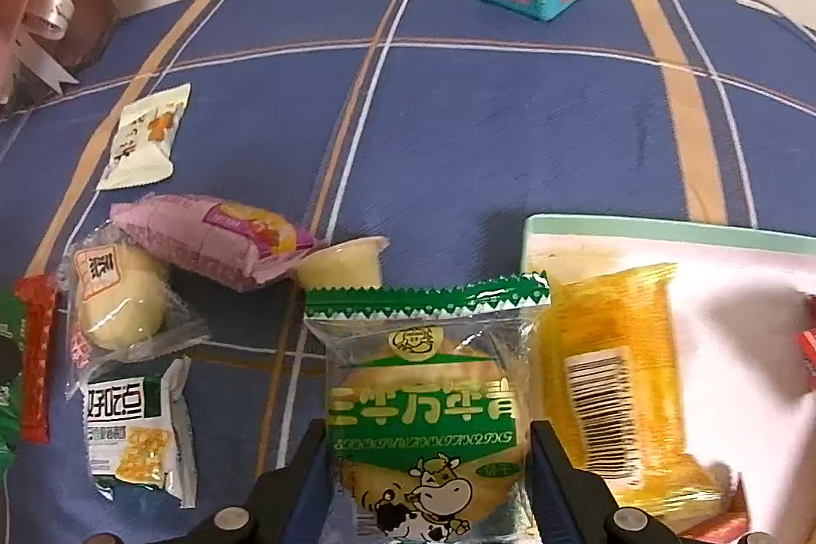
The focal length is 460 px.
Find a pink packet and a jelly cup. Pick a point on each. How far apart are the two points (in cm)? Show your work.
Pink packet: at (206, 242), depth ≈ 18.4 cm
Jelly cup: at (342, 264), depth ≈ 18.5 cm
Difference across the image ≈ 6.2 cm
Depth difference = 18.5 - 18.4 = 0.1 cm
Straight-line distance = √(difference across the image² + depth difference²) = √(6.2² + 0.1²) = 6.2 cm
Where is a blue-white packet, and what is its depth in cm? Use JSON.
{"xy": [139, 426], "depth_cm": 17.5}
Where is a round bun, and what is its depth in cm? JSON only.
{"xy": [120, 298], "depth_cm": 18.0}
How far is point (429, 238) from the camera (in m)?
0.22
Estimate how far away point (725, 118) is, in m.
0.24
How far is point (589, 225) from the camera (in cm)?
18.9
